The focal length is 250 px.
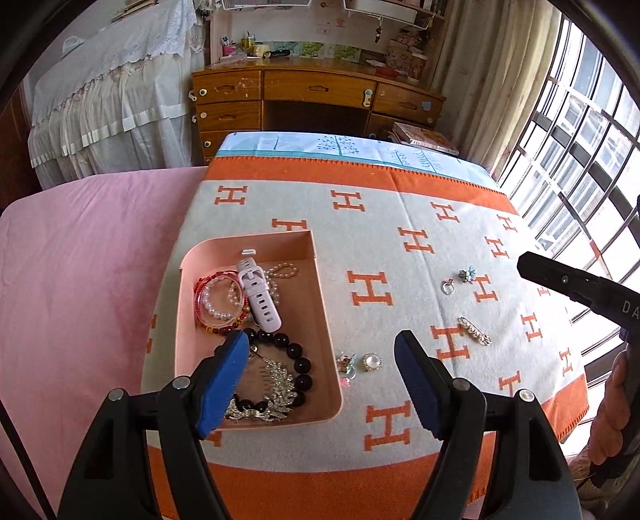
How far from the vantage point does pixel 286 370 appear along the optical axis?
20.1 centimetres

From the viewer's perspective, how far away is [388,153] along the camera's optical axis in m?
0.468

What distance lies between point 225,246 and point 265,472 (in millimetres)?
220

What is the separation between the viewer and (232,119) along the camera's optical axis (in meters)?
0.959

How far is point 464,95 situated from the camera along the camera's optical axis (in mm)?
727

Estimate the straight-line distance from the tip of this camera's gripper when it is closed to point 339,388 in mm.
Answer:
64

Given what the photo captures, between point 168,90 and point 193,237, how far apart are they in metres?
1.060

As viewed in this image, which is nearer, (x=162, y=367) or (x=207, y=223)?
(x=162, y=367)

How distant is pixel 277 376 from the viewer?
19.2 cm

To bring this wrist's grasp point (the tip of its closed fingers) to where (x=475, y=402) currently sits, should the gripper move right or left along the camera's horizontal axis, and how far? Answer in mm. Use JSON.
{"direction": "right", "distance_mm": 50}

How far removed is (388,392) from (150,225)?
55.0cm

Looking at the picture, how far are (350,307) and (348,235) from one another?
101 mm

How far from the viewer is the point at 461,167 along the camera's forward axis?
49.7 centimetres

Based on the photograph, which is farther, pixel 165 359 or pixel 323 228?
pixel 323 228

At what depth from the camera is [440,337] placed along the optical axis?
0.244 meters

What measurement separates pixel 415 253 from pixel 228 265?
234mm

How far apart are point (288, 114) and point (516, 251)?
120.0 centimetres

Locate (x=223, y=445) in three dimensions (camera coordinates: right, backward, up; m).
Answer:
(-0.084, -0.165, -0.153)

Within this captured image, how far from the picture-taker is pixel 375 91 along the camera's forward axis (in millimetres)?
848

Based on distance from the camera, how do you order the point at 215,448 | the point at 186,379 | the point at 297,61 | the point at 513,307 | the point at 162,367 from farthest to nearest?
the point at 297,61, the point at 513,307, the point at 162,367, the point at 215,448, the point at 186,379

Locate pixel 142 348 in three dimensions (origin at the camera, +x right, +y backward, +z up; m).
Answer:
(-0.287, -0.311, -0.125)

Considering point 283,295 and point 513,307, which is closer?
point 283,295

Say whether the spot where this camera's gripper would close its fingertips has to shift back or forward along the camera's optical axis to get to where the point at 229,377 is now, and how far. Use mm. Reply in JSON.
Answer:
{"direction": "back", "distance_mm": 44}

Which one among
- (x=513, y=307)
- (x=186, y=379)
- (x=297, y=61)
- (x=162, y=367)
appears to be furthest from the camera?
(x=297, y=61)

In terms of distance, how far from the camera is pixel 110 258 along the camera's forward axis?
1.286 ft

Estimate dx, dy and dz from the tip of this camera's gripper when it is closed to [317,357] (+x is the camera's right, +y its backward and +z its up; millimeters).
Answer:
(-1, -88, -44)

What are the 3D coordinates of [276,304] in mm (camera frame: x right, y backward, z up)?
(-42, -241, -33)
